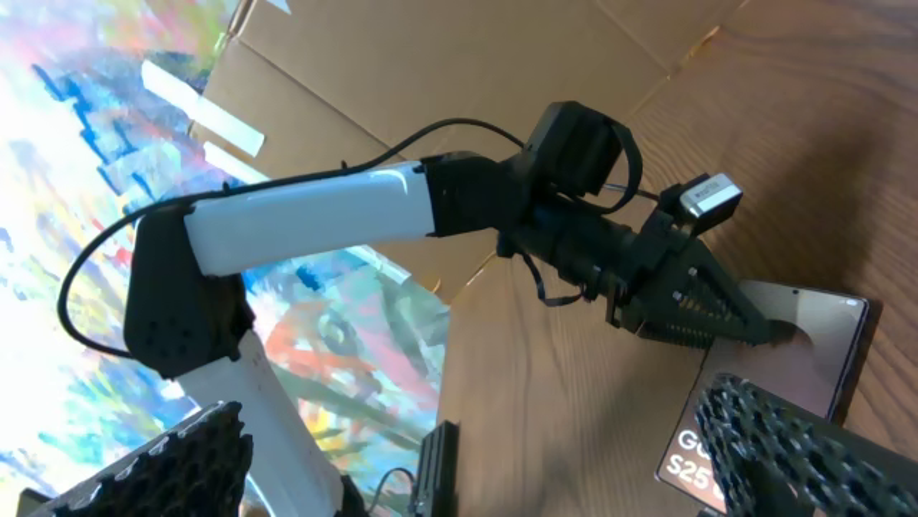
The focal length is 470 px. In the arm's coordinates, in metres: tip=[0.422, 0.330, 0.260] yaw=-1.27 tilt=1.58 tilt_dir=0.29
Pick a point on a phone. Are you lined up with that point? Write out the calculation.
Phone: at (803, 338)
Where the gripper would land if lowered vertically: below the image
Gap right in the image ≈ 0.072 m
Gap up in the image ≈ 0.195 m
Image right, in the arm's axes = (cos(yaw), sin(yaw)) = (cos(-1.27), sin(-1.27)) = (0.296, -0.955)
Image up, in the arm's axes = (-sin(yaw), cos(yaw)) = (0.955, 0.296)
Move = gap right · image right + gap up · image up = 0.072 · (0.296, -0.955) + 0.195 · (0.955, 0.296) = (0.208, -0.011) m
Goal = tip + move = (0.422, 0.330) + (0.208, -0.011) = (0.630, 0.319) m
Length of the move = √(0.208² + (-0.011)²) = 0.208 m
Lined up (within 0.02 m)? 0.208 ≥ 0.02, so no
